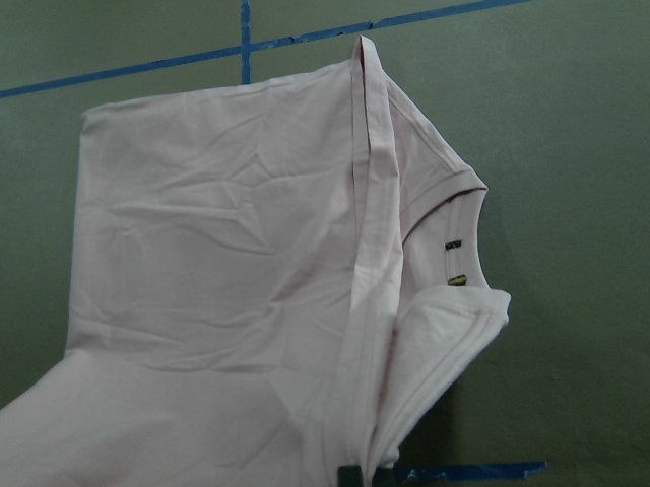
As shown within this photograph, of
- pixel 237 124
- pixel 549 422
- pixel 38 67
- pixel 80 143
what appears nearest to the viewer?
pixel 549 422

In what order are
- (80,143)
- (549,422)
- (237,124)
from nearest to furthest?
(549,422) < (237,124) < (80,143)

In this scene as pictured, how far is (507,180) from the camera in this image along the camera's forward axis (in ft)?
1.271

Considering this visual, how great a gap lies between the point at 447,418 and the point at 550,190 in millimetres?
198

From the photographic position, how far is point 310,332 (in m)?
0.358

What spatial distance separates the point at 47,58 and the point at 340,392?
1.687 ft

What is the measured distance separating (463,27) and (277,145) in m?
0.207

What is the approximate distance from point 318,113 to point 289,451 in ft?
0.921

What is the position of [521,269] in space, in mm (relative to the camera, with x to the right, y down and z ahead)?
(151, 21, 363)

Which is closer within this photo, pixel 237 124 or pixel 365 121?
pixel 365 121

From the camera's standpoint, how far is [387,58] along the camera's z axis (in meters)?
0.445

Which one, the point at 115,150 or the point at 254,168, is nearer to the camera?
the point at 254,168

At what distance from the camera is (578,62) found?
0.408 meters

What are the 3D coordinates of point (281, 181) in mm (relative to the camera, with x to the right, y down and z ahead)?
(-39, -53, 411)

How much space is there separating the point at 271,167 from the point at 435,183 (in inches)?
5.72

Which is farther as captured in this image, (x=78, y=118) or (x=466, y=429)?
(x=78, y=118)

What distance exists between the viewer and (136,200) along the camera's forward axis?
1.440ft

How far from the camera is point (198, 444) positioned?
34.5cm

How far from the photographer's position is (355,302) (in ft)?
0.985

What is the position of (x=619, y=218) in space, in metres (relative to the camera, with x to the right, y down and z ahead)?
(0.226, -0.018, 0.362)

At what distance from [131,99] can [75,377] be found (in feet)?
0.908

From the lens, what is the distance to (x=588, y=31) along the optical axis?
41.6 centimetres

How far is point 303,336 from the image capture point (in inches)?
14.15
